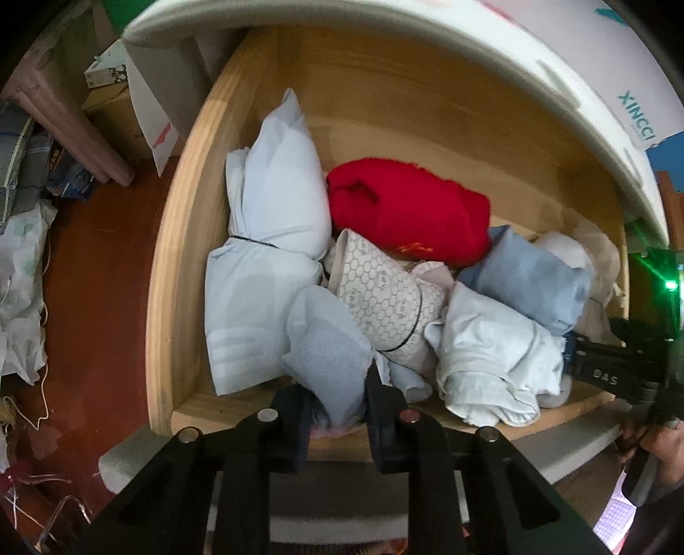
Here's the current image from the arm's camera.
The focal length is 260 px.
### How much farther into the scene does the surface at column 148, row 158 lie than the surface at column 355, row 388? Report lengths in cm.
35.6 cm

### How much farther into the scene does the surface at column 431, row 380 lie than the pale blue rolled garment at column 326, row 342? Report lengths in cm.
4.9 cm

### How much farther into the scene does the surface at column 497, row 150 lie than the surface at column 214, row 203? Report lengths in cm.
8.7 cm

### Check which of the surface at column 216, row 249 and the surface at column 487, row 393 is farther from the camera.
the surface at column 216, row 249

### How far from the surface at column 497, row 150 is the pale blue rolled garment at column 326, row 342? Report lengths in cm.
27.2 cm

